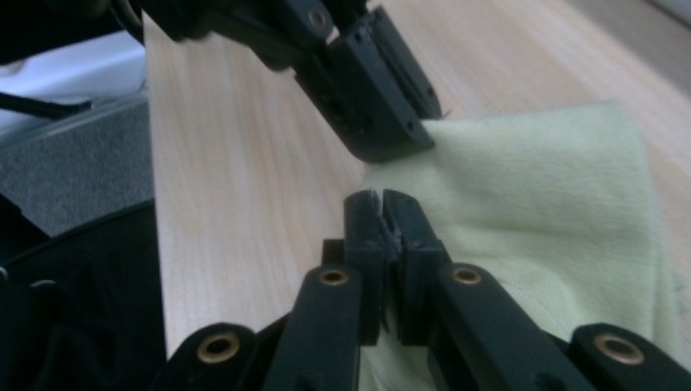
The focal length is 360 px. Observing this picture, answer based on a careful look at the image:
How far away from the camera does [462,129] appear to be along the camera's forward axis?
8.7cm

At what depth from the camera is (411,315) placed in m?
0.071

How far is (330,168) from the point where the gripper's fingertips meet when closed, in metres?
0.042

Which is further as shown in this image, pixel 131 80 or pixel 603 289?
pixel 131 80

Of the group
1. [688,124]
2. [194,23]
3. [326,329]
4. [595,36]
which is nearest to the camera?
[326,329]

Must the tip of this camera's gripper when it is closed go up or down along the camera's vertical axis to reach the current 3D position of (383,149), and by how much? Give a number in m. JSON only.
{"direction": "up", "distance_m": 0.020}

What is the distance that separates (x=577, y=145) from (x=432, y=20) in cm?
12.7

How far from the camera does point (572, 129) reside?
9.5cm

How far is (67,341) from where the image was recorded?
0.625 feet

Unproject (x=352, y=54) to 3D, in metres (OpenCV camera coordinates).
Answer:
(0.002, -0.035, 0.088)

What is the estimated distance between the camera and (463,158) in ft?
0.286

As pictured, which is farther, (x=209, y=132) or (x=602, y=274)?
(x=209, y=132)

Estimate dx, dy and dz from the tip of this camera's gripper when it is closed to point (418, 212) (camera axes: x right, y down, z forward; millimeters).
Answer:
(8, -3, -31)

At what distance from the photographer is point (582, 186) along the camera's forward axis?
0.304ft

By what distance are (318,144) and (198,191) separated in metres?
0.055

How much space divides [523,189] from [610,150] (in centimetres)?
2.7

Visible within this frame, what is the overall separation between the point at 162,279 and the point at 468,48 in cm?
17.2

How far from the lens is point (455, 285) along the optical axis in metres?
0.063

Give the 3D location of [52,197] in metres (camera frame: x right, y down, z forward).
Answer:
(-0.829, 0.007, 0.999)

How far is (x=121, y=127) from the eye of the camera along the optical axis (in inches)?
44.04

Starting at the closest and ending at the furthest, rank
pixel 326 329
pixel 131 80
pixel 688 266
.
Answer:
pixel 326 329
pixel 688 266
pixel 131 80

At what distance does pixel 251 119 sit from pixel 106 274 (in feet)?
0.527

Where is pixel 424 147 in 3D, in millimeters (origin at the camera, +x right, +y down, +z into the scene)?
(20, -12, 89)

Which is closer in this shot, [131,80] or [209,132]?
[209,132]

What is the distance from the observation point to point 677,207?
12.2 centimetres

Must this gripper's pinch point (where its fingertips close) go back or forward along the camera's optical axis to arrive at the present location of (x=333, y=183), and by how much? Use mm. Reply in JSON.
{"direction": "forward", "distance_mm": 31}
